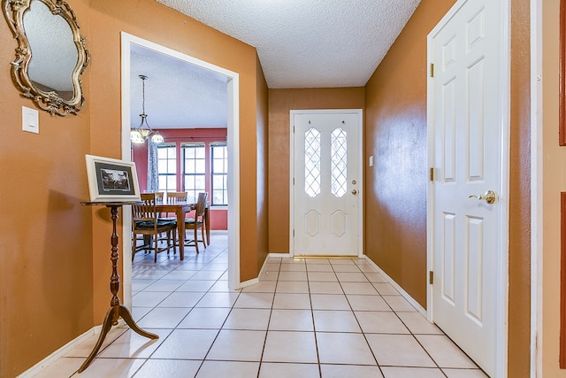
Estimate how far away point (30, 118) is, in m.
1.330
